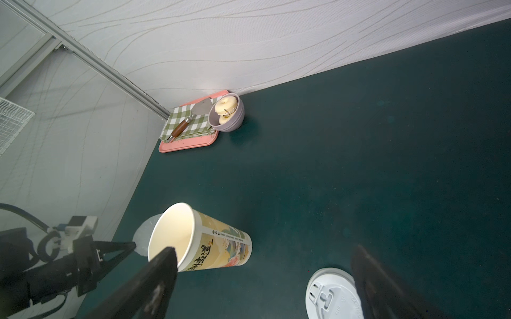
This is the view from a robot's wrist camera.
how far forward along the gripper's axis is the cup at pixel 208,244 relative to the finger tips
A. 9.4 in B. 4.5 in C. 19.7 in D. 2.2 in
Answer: B. 4.5 in
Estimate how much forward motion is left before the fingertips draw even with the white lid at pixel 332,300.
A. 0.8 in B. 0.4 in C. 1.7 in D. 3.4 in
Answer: D. 3.4 in
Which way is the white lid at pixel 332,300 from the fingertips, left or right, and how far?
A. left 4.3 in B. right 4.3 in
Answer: B. right 4.3 in
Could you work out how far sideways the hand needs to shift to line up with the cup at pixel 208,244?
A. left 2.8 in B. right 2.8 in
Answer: A. left 2.8 in
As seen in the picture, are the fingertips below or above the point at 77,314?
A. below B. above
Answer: B. above
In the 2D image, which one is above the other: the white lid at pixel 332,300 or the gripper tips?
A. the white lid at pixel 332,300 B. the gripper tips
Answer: B. the gripper tips
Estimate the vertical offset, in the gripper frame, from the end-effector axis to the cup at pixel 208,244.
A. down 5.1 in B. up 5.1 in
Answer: A. down 5.1 in
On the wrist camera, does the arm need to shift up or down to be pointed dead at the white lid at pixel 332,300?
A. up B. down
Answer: B. down
